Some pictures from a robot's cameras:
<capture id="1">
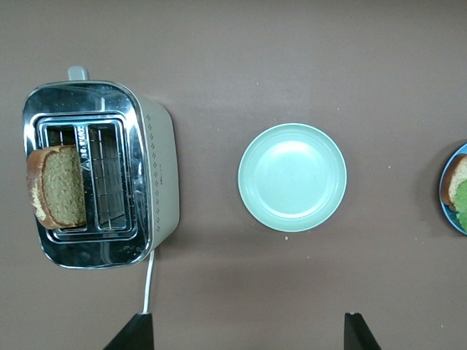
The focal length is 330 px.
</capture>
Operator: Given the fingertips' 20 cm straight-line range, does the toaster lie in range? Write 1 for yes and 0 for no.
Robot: 0
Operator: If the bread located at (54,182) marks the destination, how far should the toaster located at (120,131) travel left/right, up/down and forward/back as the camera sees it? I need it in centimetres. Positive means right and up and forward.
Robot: [-7.2, -6.7, -1.9]
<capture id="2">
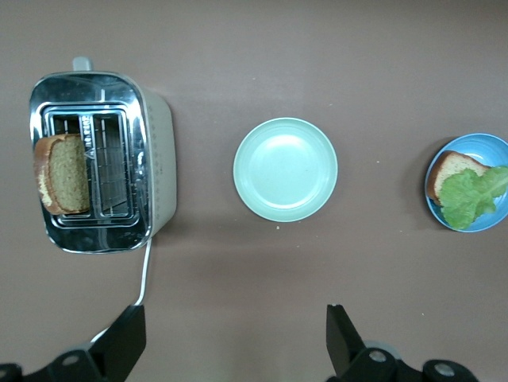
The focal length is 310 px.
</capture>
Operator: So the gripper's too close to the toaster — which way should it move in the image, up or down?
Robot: down
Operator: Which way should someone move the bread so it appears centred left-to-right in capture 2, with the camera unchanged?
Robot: right
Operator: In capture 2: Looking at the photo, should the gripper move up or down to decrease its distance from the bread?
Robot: up
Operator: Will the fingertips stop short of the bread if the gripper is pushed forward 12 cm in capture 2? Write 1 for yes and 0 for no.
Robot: 1
